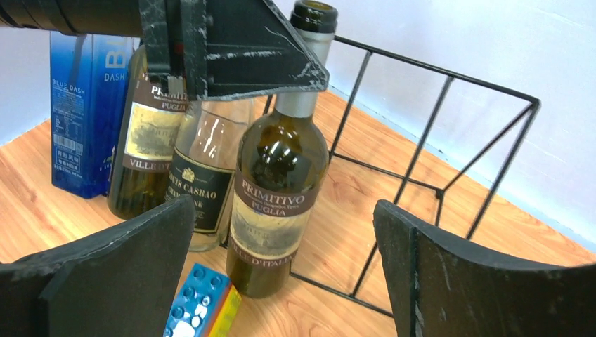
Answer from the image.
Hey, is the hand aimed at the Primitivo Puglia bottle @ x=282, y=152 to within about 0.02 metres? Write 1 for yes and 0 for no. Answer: 0
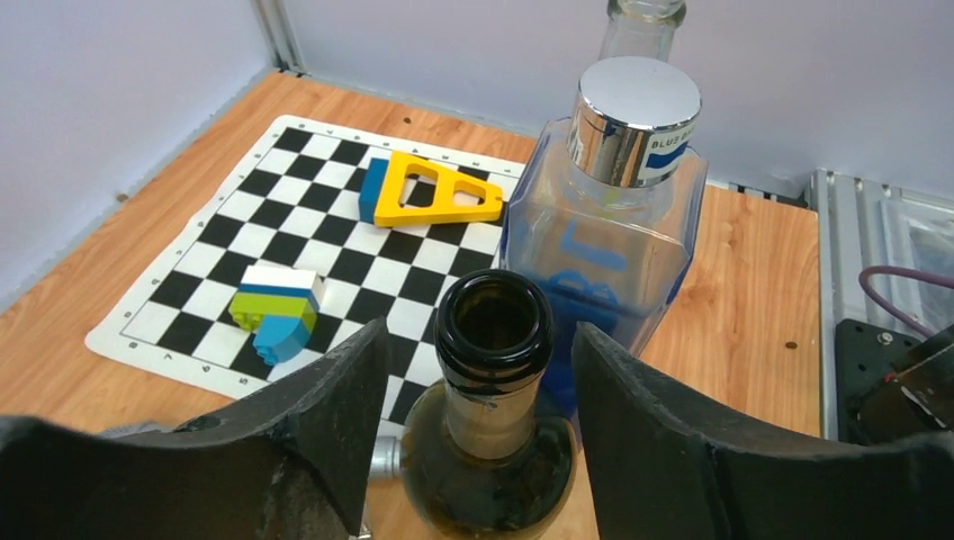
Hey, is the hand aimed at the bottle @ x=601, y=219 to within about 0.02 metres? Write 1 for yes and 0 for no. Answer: 0
